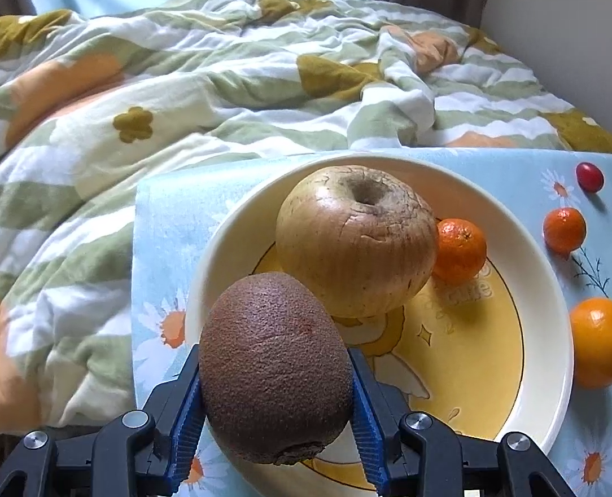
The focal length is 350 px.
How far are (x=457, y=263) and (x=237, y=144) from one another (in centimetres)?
40.0

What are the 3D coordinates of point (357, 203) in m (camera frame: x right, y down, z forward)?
(0.021, -0.018, 0.138)

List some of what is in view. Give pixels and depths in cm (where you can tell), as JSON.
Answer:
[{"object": "wrinkled yellowish apple", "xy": [357, 242], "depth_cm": 12.6}, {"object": "orange", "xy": [600, 344]}, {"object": "cream-and-yellow plate", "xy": [546, 406], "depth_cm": 13.4}, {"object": "small tangerine", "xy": [462, 251], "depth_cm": 17.2}, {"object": "brown kiwi", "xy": [275, 366], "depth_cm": 8.9}]

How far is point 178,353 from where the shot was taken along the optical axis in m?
0.16

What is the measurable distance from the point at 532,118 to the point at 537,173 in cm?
48.5

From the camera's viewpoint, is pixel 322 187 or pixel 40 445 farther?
pixel 322 187

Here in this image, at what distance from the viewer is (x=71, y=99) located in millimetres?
504

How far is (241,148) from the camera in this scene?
481 millimetres

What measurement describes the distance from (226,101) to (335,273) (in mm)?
512

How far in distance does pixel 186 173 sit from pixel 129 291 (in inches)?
6.92

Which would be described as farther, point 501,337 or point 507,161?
point 507,161

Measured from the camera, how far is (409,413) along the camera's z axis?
79 millimetres

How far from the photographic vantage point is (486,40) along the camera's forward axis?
893mm

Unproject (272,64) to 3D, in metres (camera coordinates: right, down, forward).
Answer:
(-0.054, -0.333, 0.565)

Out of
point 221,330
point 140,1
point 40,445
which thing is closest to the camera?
point 40,445

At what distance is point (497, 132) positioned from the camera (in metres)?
0.57

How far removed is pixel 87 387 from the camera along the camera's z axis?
11.87 inches

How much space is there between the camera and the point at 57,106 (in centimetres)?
48.6
